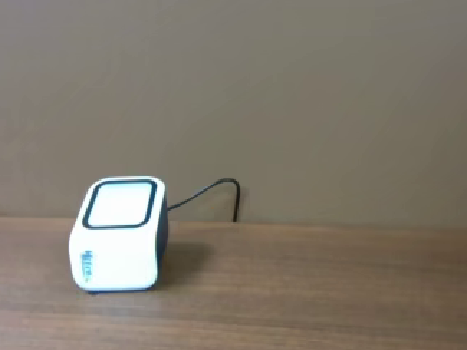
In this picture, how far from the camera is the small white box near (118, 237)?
18.6 in
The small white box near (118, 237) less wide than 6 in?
yes
